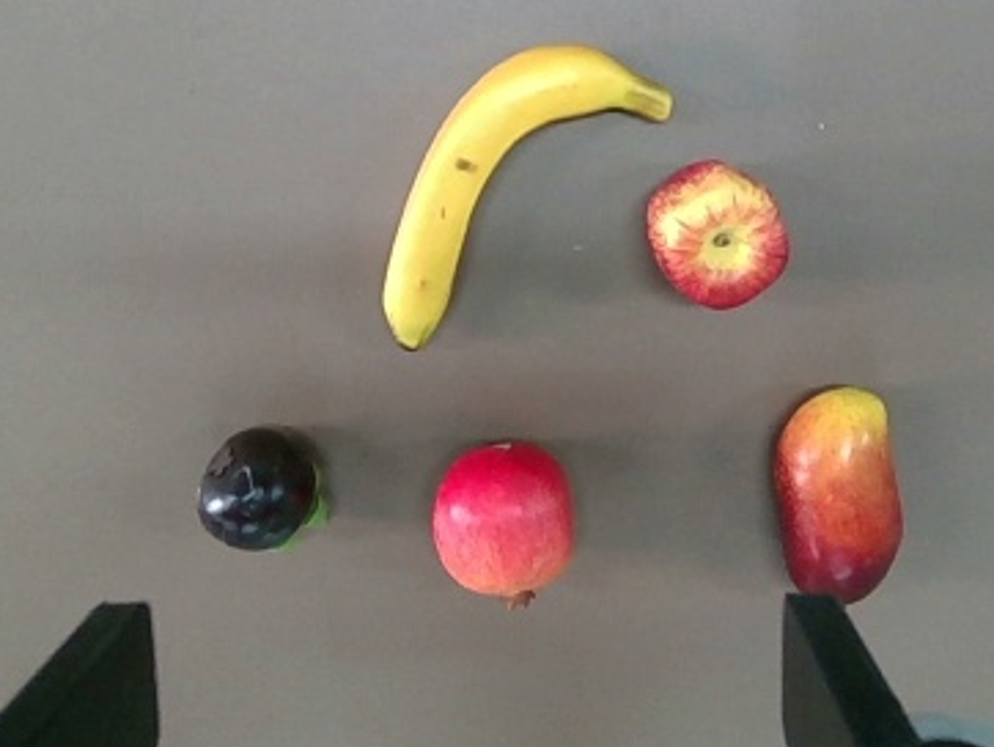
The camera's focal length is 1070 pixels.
How wide do my fingers need to spread to hold the small red apple located at [715, 232] (centimetres)?
6.4cm.

